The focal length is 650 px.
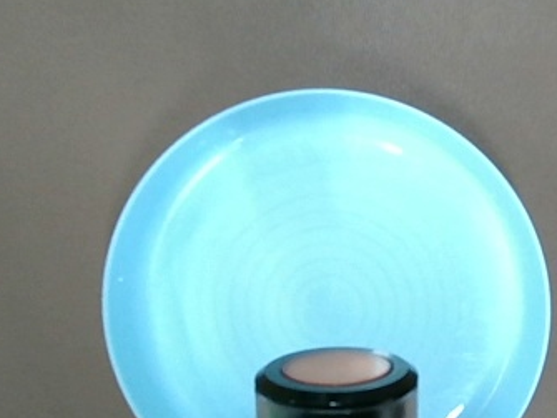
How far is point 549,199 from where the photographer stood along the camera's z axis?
266mm

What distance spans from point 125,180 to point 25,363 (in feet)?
0.319

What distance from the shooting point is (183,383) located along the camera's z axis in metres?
0.291

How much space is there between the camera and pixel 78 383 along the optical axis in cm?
30.5

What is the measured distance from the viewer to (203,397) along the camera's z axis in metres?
0.291

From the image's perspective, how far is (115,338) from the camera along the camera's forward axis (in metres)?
0.282

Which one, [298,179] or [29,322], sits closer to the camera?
[298,179]

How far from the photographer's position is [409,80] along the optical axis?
0.890ft

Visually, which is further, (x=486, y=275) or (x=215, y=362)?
(x=215, y=362)

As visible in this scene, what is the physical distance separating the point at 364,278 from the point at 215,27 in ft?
0.397

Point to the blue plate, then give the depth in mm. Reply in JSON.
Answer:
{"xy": [326, 223], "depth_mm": 275}

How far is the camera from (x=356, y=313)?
27.7 cm

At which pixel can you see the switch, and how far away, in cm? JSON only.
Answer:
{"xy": [336, 407], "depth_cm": 12.4}

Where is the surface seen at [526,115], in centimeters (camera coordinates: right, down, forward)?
(10.4, -4.0, 26.5)

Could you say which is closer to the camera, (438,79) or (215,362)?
(438,79)

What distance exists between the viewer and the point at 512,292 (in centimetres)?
26.2

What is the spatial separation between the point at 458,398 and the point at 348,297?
0.220 ft

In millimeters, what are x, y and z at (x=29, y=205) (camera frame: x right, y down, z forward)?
(-107, 0, 301)

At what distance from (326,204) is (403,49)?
7.1 centimetres
